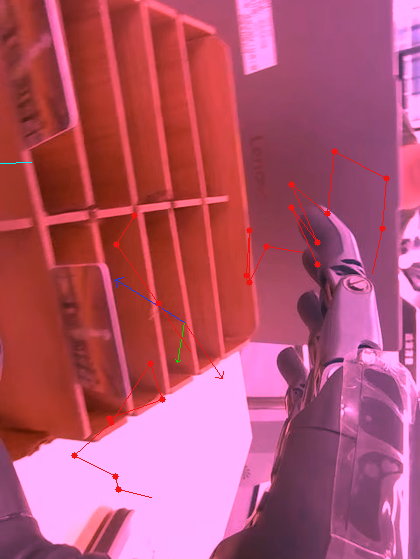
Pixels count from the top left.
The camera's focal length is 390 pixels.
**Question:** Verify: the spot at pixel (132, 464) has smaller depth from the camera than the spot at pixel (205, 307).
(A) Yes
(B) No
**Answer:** (B)

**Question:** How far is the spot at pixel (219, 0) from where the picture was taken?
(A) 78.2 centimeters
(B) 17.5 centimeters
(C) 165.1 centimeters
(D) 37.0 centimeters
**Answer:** (D)

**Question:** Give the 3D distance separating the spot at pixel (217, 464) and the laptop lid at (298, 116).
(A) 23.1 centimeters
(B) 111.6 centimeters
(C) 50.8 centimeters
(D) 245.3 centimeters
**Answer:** (C)

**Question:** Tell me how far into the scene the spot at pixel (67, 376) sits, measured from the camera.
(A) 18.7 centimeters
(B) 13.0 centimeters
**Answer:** (A)

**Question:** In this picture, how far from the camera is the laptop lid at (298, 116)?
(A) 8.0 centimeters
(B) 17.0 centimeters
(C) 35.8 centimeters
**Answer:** (C)

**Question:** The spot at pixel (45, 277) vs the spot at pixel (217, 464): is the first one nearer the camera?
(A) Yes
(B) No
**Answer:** (A)

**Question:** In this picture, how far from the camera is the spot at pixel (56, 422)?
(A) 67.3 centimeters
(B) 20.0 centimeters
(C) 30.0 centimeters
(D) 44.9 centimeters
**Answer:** (B)

